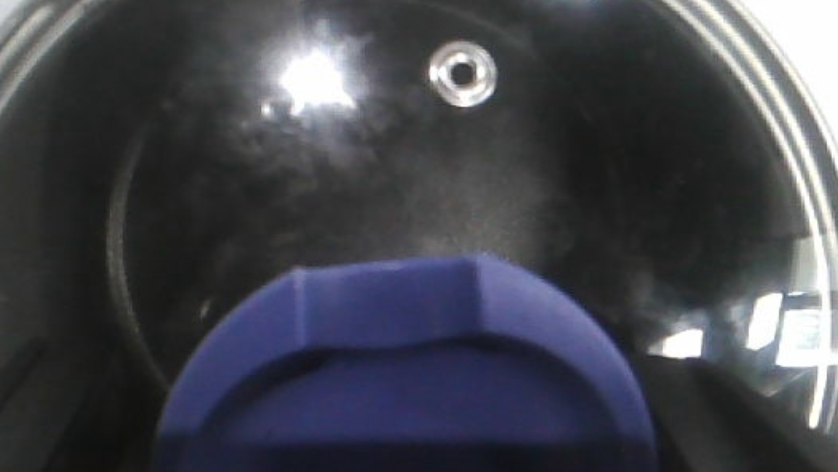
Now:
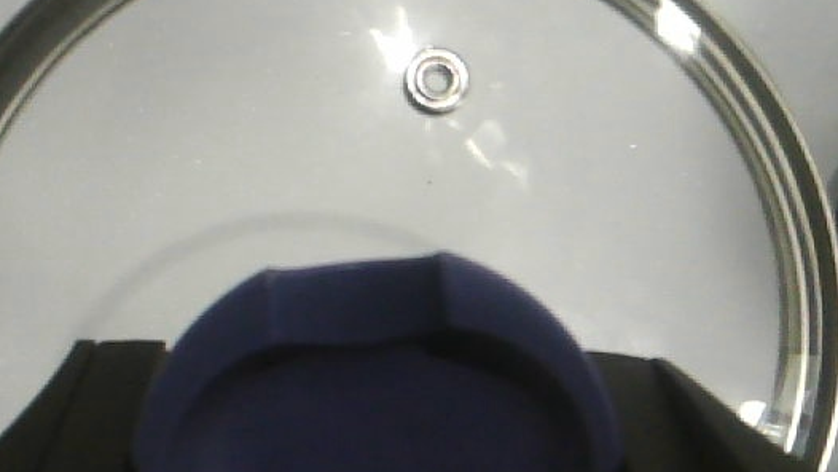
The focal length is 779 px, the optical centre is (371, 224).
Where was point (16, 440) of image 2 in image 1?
on the gripper
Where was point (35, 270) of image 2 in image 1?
out of view
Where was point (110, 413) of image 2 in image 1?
on the gripper
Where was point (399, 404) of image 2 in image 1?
moved
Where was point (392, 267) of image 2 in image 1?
on the gripper
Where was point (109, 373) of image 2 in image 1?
on the gripper
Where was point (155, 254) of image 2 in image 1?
out of view
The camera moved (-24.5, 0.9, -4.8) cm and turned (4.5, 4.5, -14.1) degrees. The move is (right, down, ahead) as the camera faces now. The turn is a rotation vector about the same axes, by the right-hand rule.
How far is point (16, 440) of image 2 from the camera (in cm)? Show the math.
Match in image 1: it moves with the camera, so can't triangulate
Estimated depth ≈ 8.6 cm
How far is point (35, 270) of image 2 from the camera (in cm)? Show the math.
Match in image 1: out of view, so can't triangulate
Estimated depth ≈ 25.7 cm
